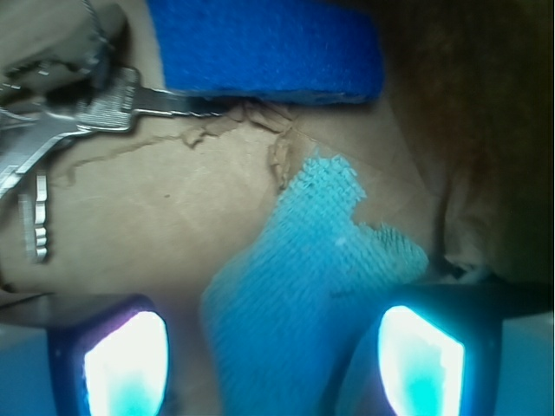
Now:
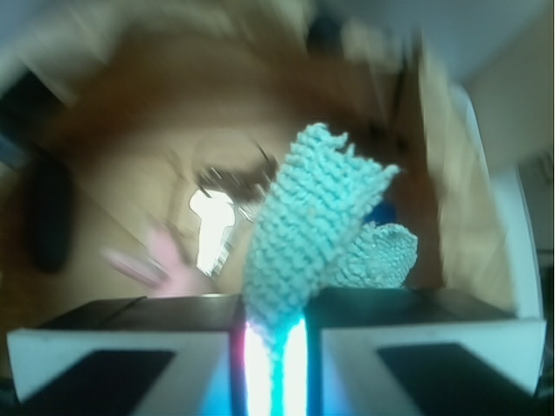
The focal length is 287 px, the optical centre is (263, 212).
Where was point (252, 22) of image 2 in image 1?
out of view
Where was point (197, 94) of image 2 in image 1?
out of view
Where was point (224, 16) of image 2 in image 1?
out of view
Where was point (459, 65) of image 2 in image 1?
out of view
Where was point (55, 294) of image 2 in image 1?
out of view
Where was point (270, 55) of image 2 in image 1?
out of view
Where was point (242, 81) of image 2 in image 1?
out of view
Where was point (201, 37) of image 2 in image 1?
out of view
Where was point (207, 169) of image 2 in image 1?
out of view
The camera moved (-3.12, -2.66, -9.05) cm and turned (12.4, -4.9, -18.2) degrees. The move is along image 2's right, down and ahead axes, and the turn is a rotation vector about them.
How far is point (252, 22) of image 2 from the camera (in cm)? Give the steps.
Same point in image 1: out of view, so can't triangulate
Depth ~ 14.0 cm
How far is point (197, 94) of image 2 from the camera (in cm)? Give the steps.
Same point in image 1: out of view, so can't triangulate
Depth ~ 18.8 cm
